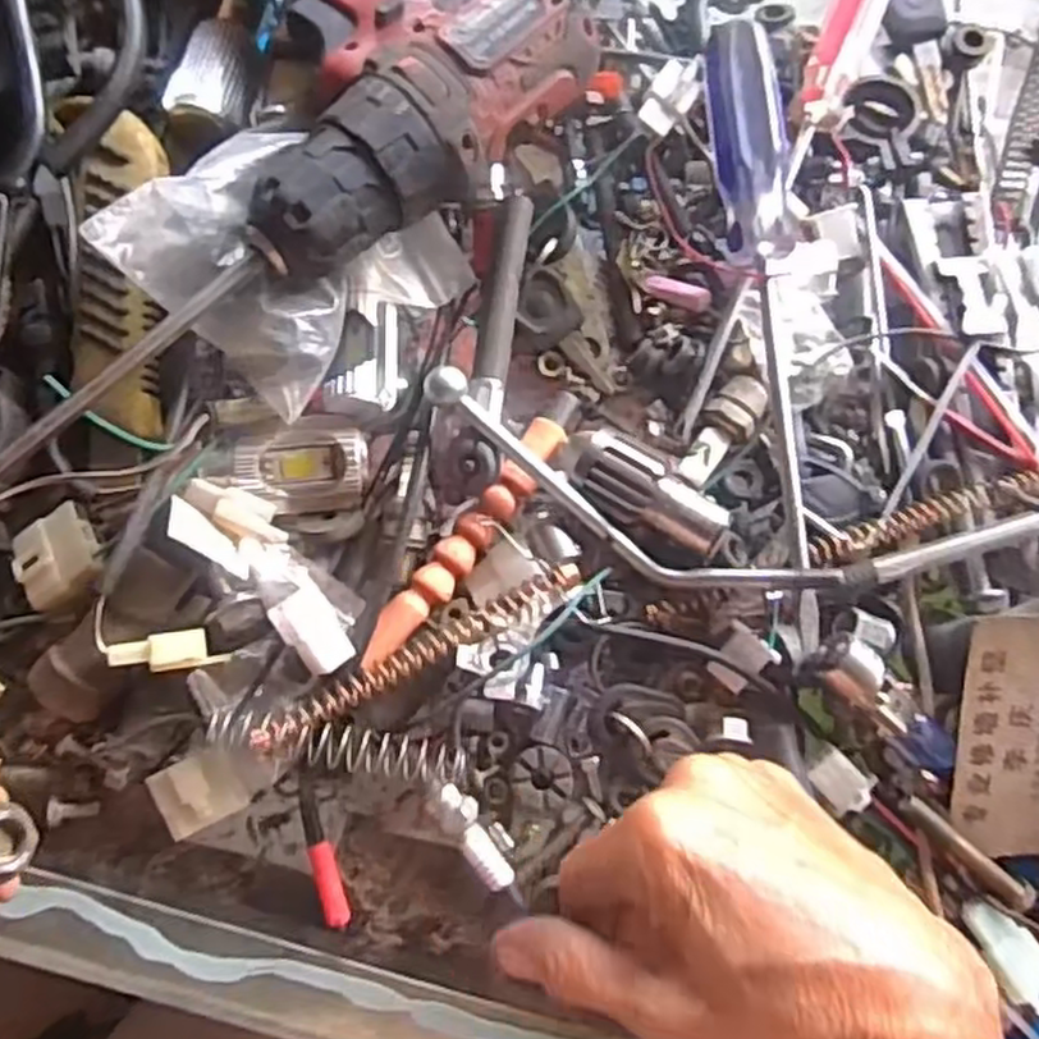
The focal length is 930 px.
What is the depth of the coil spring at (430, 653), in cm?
32.4
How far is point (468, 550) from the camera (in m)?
0.330
